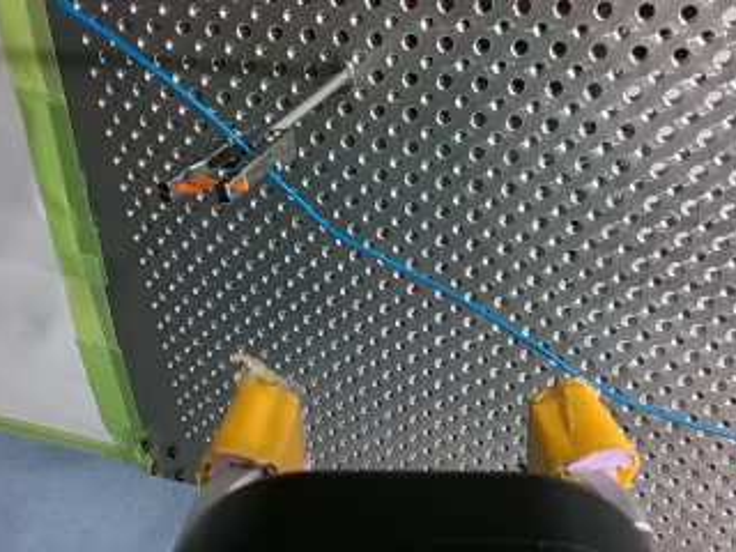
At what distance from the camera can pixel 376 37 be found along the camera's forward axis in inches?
15.38

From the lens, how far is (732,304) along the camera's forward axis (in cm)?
39.7

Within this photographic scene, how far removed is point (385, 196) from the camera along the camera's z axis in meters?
0.437

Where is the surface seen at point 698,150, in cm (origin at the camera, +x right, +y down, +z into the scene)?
(17.4, -6.6, 36.0)

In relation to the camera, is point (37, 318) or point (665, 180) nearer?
point (665, 180)

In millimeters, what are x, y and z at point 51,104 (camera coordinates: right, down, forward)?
(-213, -115, 487)

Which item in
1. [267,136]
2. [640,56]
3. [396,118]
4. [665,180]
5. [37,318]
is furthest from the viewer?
[37,318]

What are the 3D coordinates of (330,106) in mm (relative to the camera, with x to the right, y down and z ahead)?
(-22, -100, 417)

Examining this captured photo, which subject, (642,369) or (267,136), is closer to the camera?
(267,136)

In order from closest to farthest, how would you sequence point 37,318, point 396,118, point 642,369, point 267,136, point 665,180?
point 267,136, point 665,180, point 396,118, point 642,369, point 37,318

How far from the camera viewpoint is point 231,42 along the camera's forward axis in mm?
419

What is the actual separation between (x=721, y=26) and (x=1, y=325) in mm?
608

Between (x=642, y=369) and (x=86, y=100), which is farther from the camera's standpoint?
(x=86, y=100)

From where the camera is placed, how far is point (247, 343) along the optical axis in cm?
54.5

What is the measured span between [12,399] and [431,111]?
0.530 metres

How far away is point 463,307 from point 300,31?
0.651ft

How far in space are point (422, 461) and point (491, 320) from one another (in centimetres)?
15.4

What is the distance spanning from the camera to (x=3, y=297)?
0.620 metres

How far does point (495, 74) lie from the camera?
37.6cm

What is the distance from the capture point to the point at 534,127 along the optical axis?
38.3 centimetres

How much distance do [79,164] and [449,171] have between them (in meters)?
0.269

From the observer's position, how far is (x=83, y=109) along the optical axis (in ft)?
1.573

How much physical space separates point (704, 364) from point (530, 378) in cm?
11.3
